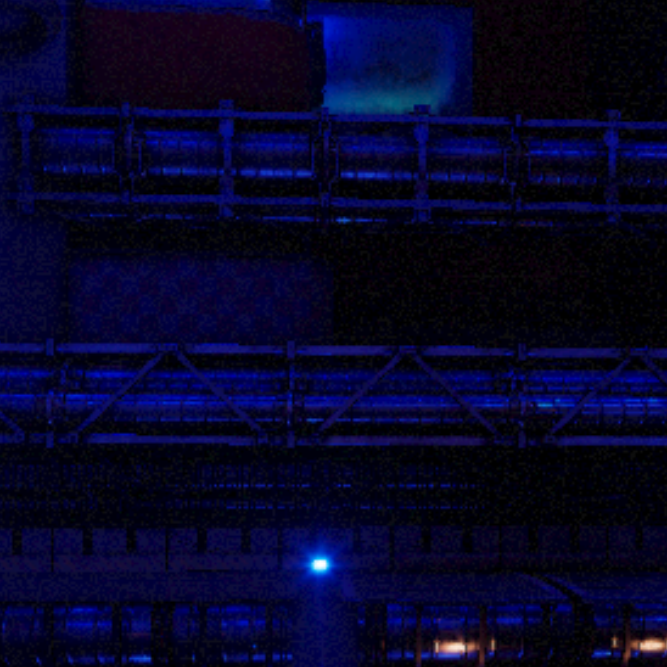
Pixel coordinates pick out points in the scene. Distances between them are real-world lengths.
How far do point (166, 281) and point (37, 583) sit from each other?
8776 millimetres

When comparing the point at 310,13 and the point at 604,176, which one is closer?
the point at 604,176

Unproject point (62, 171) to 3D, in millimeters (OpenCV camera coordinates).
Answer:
(-6976, -3907, 21769)

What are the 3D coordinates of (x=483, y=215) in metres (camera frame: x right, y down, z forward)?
(4.13, -2.99, 22.14)

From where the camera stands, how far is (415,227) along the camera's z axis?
22.6 m

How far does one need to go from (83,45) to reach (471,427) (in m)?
15.5

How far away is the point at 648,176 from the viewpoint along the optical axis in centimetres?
2180

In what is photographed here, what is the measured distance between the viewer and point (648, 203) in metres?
23.3

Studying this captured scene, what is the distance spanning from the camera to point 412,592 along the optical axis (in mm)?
13591

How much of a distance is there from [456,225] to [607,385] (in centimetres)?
653

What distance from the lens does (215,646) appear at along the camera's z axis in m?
17.2

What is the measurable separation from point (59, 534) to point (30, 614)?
2076mm

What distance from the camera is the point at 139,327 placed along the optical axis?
71.6 ft

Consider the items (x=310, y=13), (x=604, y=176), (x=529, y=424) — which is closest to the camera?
(x=529, y=424)

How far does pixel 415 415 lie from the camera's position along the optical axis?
1670cm

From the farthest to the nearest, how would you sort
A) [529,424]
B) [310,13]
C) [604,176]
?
[310,13] → [604,176] → [529,424]

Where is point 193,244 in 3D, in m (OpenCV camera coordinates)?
(-3.88, -2.24, 23.04)

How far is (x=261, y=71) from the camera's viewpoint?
24122 millimetres

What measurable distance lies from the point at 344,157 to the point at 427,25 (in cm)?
1408

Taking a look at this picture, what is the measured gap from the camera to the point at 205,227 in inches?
902

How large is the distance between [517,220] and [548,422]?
725 centimetres

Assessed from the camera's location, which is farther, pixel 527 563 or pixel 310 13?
pixel 310 13
